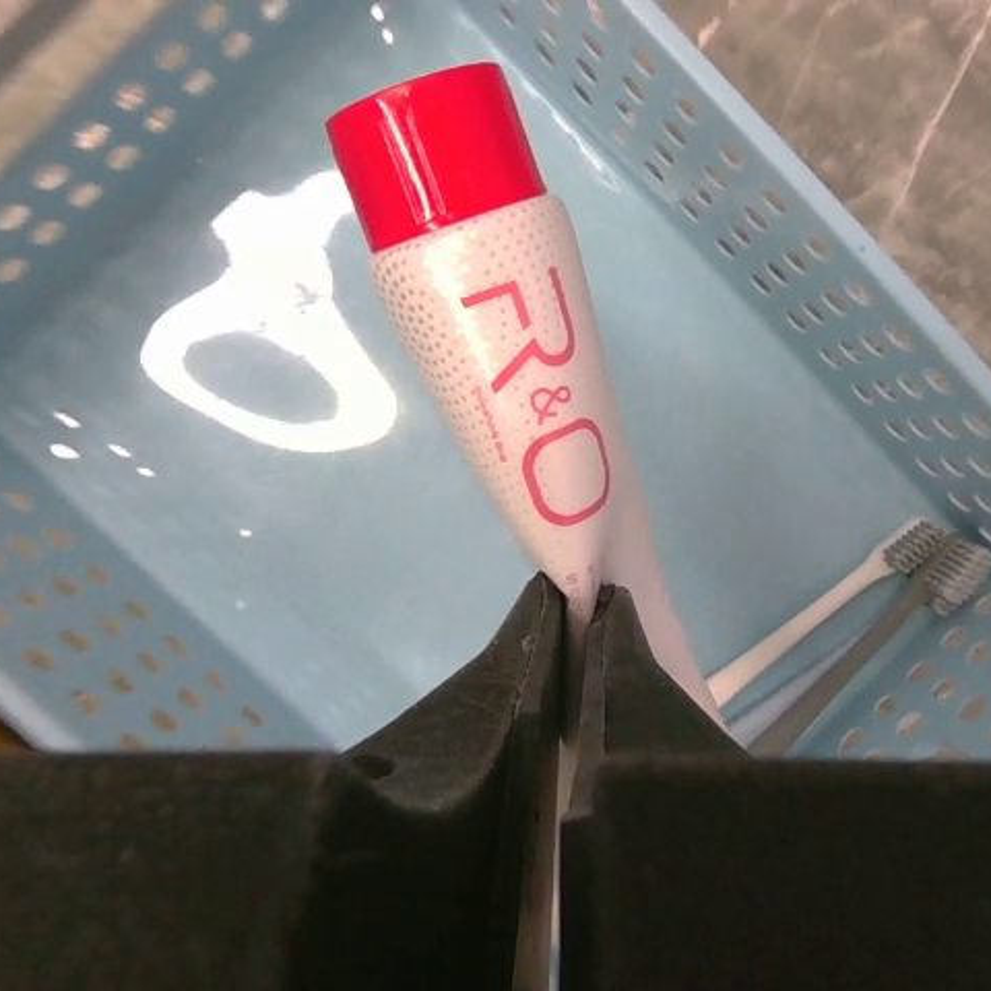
Question: open gripper how much for the red cap seen at (432,149)? No need to be exact. Don't use digits.
Answer: Twenty-six millimetres

Question: How far from the camera would you say the red cap seen at (432,149) is? No need to be exact. Don't use digits.
Answer: One hundred nineteen millimetres

Question: Estimate depth: the pale stick-like toothbrush seen at (911,546). No need to be exact. Don't use digits.
Answer: Two hundred eighty-two millimetres

